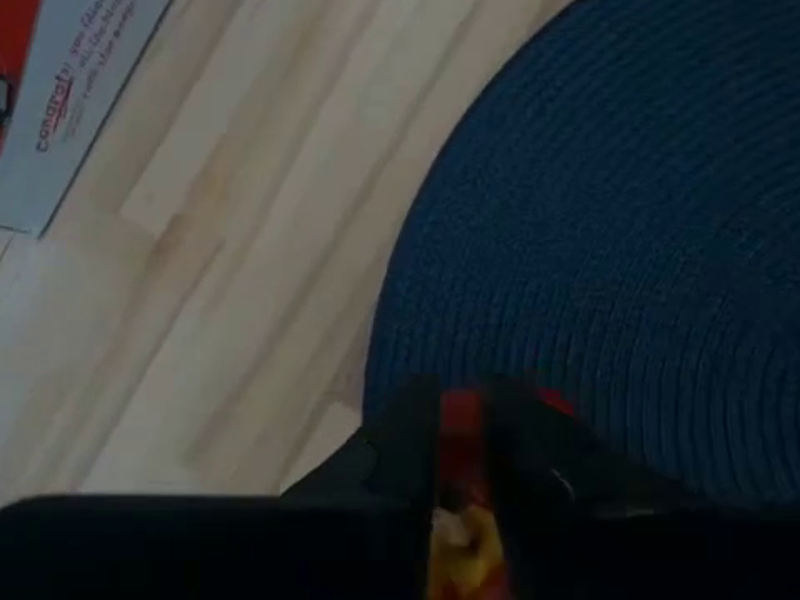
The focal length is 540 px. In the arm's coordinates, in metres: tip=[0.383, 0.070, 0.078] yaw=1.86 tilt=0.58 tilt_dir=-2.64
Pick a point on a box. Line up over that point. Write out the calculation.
Box: at (7, 69)
Where the gripper would land: (480, 410)
Gap right in the image ≈ -0.156 m
Gap up in the image ≈ 0.114 m
Image right, in the arm's axes = (cos(yaw), sin(yaw)) = (cos(1.86), sin(1.86)) = (-0.285, 0.958)
Image up, in the arm's axes = (-sin(yaw), cos(yaw)) = (-0.958, -0.285)
Move = gap right × image right + gap up × image up = -0.156 × (-0.285, 0.958) + 0.114 × (-0.958, -0.285) = (-0.065, -0.182) m
Target = tip + move = (0.383, 0.070) + (-0.065, -0.182) = (0.318, -0.112) m
Length of the move = √((-0.065)² + (-0.182)²) = 0.193 m
Lined up before the move (within 0.02 m)? 0.193 ≥ 0.02, so no
